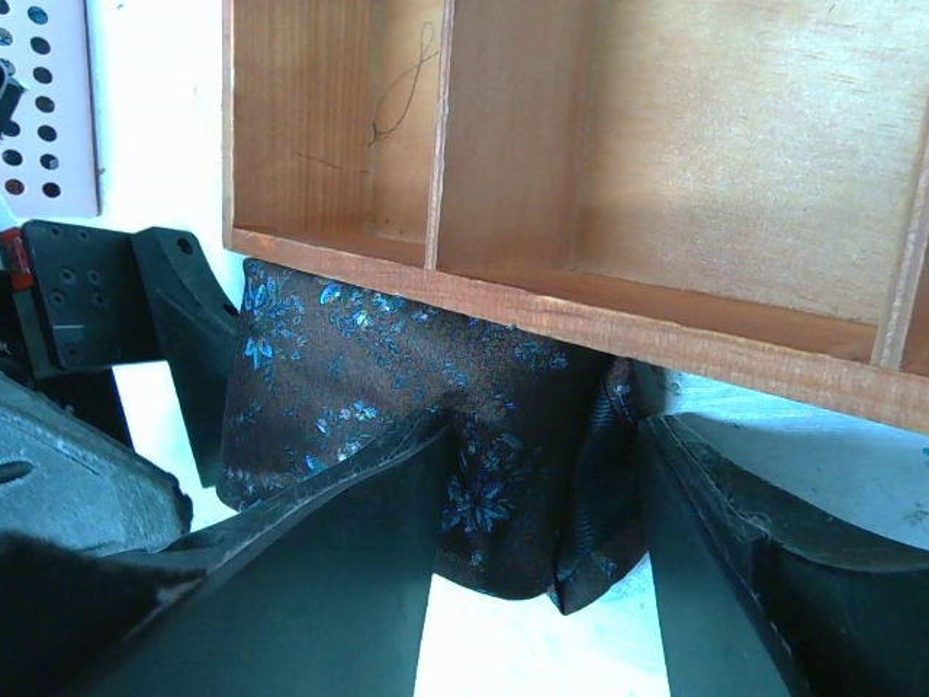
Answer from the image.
Measured only along the gripper's pointing direction, how far away from the fingertips is the wooden tray at x=823, y=202?
About 0.020 m
Should the hand be moved left or right to match up with the wooden tray at x=823, y=202?
Right
